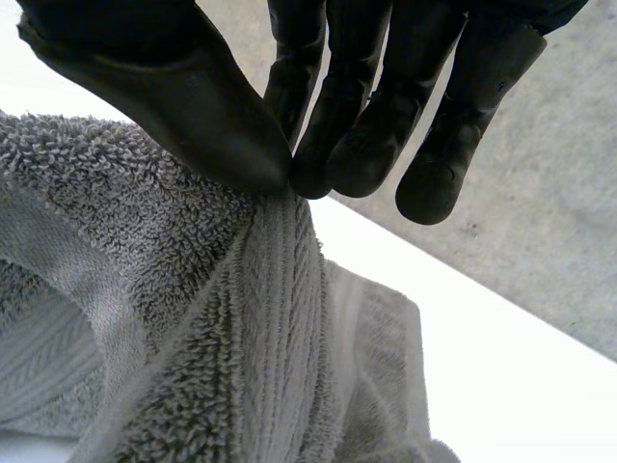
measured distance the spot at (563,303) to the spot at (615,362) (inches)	3.9
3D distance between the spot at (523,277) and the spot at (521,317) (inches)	2.6
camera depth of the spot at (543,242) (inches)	21.6
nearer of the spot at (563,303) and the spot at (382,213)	spot at (563,303)
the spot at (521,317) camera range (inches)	21.2
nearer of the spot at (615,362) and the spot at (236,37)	spot at (615,362)
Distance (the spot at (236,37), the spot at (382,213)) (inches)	18.2
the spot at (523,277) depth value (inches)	22.5
